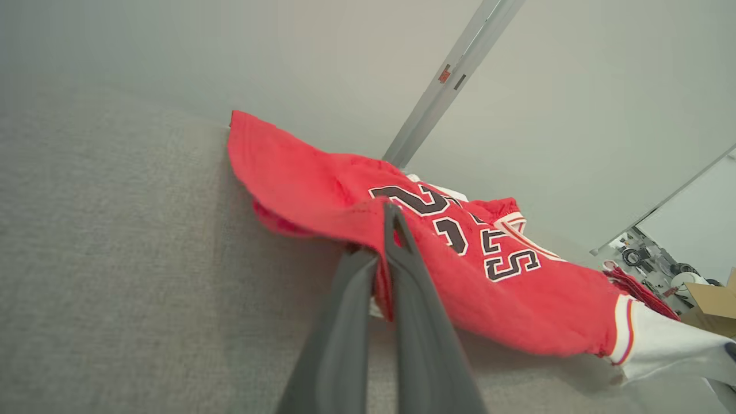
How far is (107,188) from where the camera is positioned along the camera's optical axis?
17.5cm

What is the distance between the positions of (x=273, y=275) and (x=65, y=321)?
0.331 ft

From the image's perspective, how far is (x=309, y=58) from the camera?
0.515m

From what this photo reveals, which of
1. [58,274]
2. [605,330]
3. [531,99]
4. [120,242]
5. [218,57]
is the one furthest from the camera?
[531,99]

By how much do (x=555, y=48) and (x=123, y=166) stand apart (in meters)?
0.767

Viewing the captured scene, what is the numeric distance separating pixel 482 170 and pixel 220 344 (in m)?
0.760

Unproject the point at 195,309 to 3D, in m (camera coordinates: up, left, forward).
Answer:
(-0.061, 0.093, 0.148)

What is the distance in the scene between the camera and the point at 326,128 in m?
0.612

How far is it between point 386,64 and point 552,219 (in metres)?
0.815

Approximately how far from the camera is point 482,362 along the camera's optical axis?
214mm

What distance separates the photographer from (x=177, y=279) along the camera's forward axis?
155mm

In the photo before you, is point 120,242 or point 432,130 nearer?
point 120,242

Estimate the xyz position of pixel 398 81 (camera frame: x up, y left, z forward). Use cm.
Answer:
(23.8, -6.3, 57.5)

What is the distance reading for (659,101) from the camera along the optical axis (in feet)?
2.395

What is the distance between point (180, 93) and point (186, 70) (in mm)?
46

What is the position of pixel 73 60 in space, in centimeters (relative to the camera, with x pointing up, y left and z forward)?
(22.6, 49.2, 43.5)

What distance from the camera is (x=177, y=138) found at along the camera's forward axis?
0.243 m

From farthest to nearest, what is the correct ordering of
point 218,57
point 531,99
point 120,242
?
1. point 531,99
2. point 218,57
3. point 120,242

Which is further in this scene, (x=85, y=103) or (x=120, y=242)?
(x=85, y=103)

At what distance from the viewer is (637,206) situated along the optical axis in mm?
1000

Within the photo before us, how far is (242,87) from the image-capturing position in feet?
1.718

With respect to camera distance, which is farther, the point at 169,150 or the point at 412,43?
the point at 412,43
